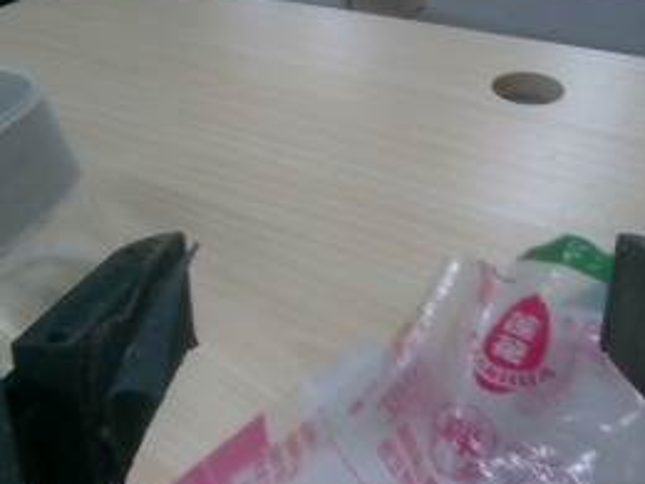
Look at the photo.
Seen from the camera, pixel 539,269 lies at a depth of 16 cm.
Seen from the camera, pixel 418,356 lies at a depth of 14 cm.
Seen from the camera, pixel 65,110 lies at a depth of 40 cm.
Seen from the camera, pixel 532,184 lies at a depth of 30 cm.
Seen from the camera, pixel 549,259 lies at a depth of 16 cm.
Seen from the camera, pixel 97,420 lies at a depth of 7 cm.
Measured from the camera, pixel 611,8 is 203 cm away.
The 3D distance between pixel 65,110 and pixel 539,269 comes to 36 cm.
